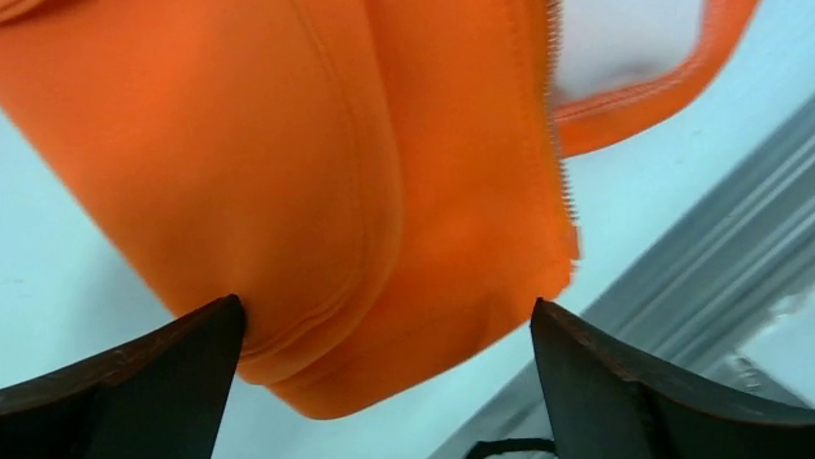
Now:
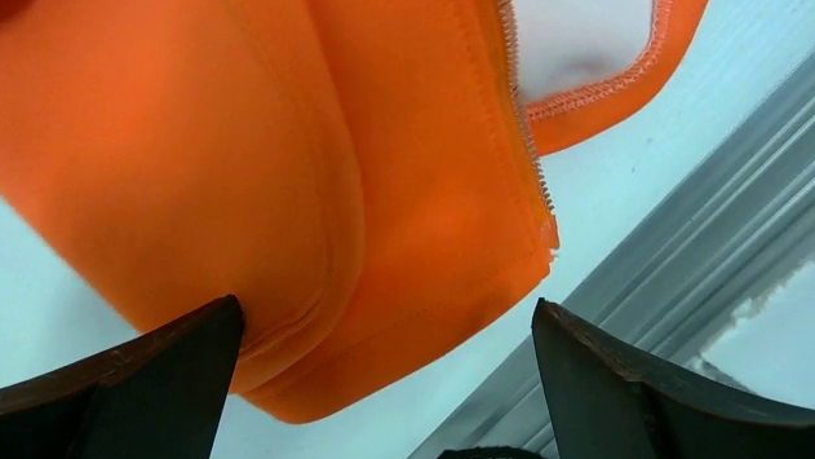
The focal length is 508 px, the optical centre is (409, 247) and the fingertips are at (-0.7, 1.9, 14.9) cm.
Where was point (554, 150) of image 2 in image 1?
[592, 149]
